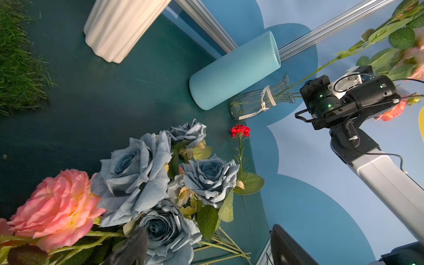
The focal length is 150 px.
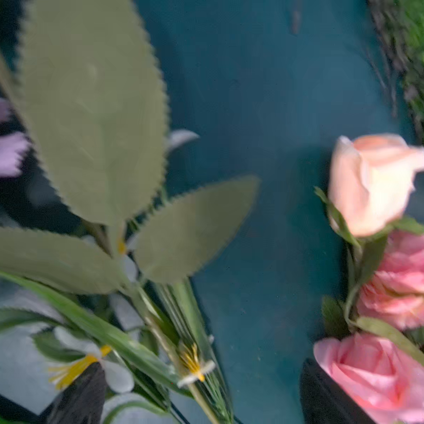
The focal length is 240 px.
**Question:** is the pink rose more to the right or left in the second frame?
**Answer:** Right.

